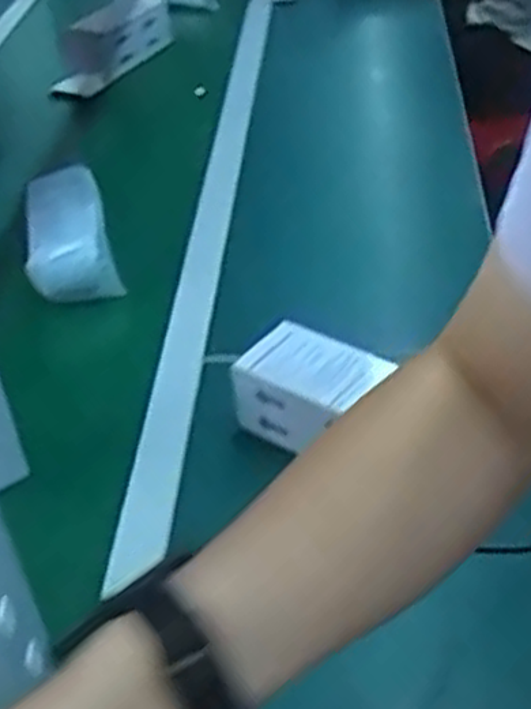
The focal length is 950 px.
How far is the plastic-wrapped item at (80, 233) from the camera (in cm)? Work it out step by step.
Edges: (50, 172), (85, 301)
Real size ≈ 15.1 cm
Apparent size = √((85 − 50)² + (301 − 172)²) = 134 px
Depth = focal length × real size ÷ apparent size = 950 × 15.1 ÷ 134 = 107.1 cm
